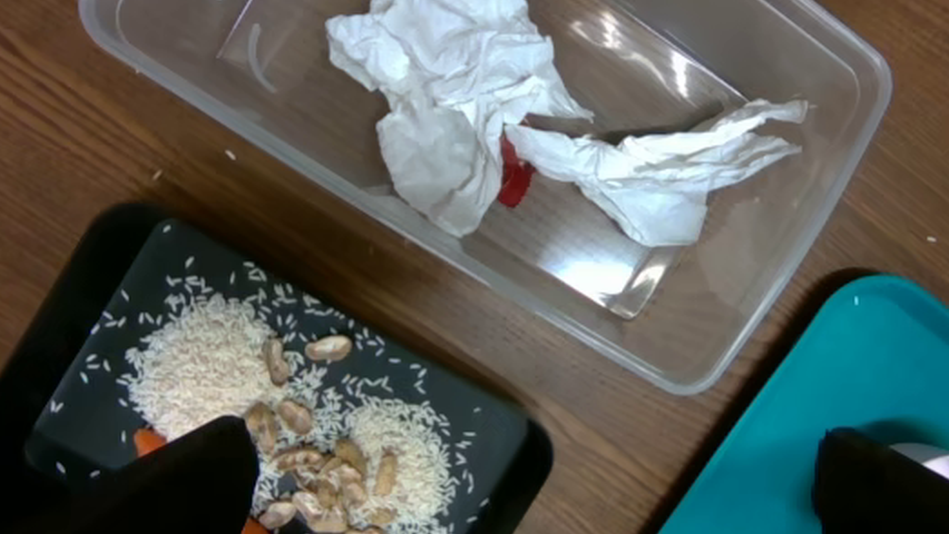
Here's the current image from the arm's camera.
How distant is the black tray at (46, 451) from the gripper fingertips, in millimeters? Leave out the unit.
373

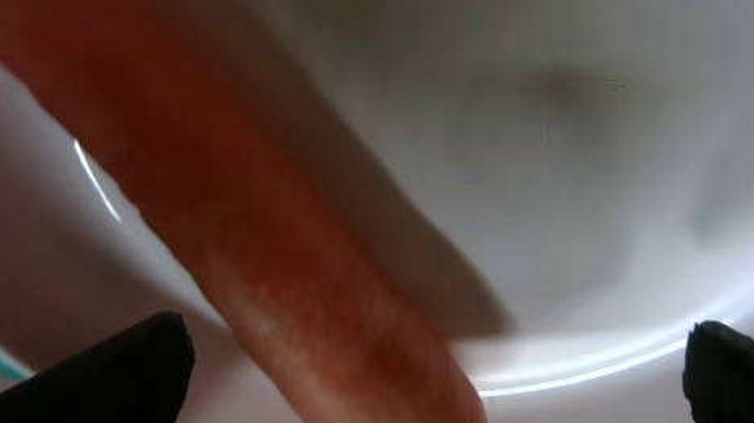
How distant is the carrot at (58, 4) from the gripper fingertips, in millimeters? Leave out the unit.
78

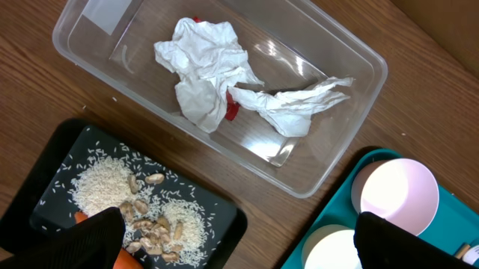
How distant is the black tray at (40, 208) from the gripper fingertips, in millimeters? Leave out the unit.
366

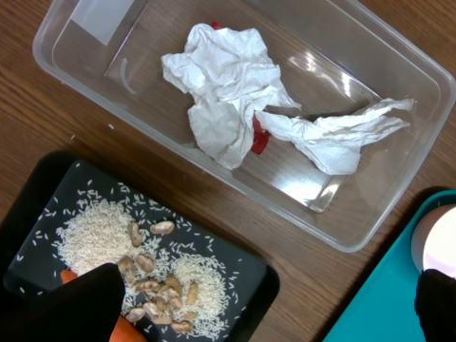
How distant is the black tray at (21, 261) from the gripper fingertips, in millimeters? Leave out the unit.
361

